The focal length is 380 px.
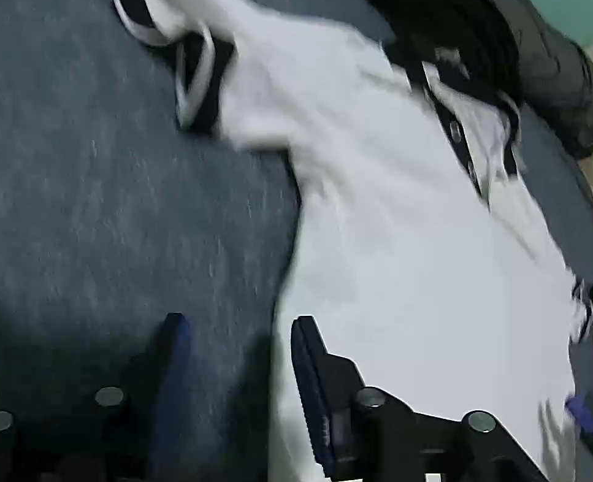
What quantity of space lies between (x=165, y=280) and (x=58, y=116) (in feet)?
0.264

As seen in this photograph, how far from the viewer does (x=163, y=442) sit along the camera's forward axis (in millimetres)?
69

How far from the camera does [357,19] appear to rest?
37.0 cm

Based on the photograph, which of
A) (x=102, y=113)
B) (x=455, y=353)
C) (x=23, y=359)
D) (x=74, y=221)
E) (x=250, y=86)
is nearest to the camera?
(x=23, y=359)

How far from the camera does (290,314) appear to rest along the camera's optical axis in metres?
0.157

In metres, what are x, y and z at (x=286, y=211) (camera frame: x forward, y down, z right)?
(0.180, -0.014, -0.005)

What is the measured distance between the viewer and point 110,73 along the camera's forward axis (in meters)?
0.146

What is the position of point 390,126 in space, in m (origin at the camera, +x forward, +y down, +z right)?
(0.269, -0.085, 0.073)

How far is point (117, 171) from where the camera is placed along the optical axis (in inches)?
5.25

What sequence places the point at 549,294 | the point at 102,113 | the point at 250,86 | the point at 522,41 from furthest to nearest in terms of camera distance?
the point at 522,41 → the point at 549,294 → the point at 250,86 → the point at 102,113

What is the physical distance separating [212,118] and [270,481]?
15.6 centimetres

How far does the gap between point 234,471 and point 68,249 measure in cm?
10.1

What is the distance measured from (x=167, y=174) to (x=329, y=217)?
8.2 centimetres

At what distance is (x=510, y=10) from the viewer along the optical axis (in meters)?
0.743

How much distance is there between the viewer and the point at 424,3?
0.412m

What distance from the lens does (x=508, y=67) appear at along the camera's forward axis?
479 mm

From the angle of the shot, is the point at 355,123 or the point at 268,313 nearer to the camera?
the point at 268,313

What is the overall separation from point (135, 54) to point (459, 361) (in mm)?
264

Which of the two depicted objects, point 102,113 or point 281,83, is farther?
point 281,83

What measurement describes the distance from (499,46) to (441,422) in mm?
567

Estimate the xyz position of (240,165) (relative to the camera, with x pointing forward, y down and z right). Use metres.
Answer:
(0.173, -0.035, -0.026)

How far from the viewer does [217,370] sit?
133 millimetres

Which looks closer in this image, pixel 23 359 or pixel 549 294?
pixel 23 359
